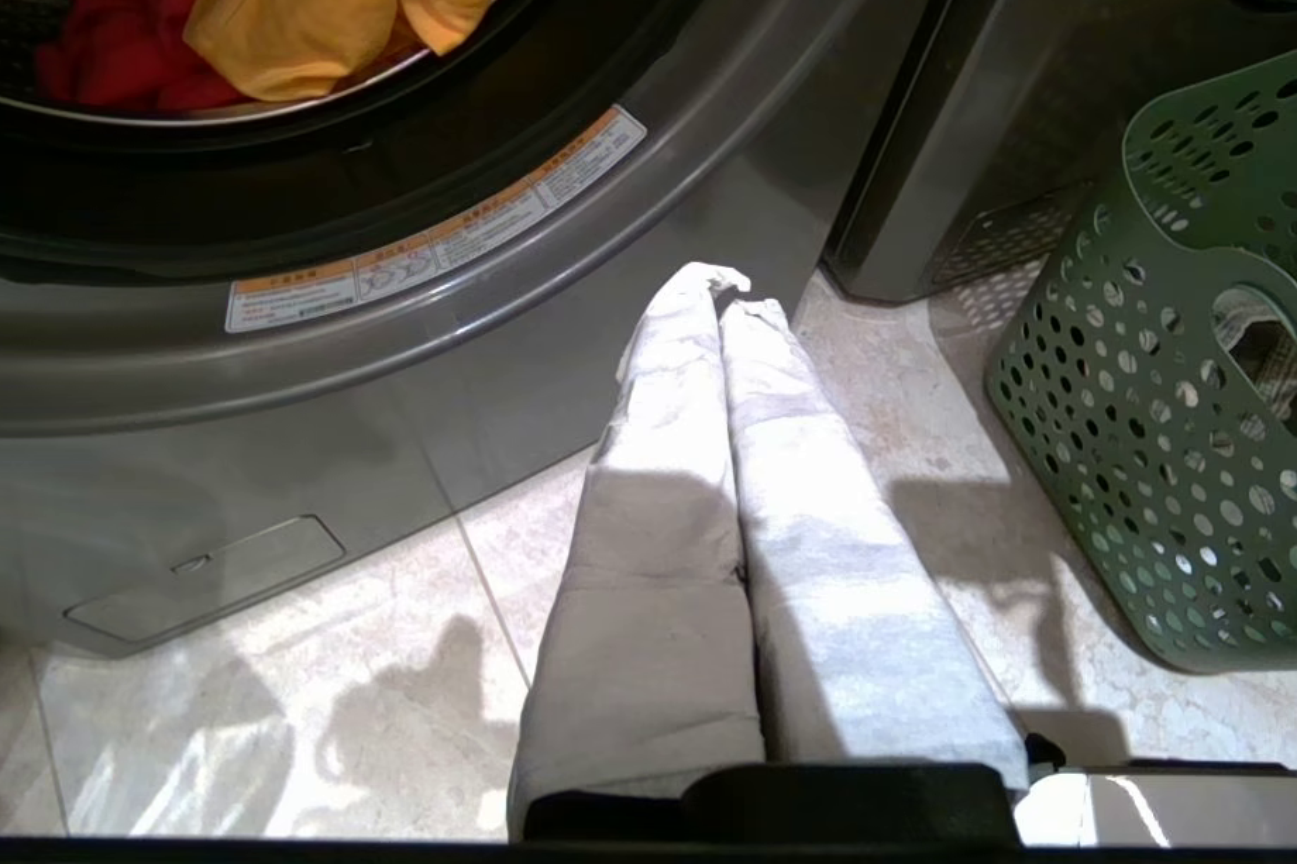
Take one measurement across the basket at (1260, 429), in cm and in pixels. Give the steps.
True size ≈ 38.7 cm
Opposite edges: (1260, 65), (1260, 668)
Size in the image = 668 - 65 = 603 px
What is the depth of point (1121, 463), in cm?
62.8
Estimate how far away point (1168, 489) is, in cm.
59.1
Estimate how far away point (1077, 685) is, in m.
0.67
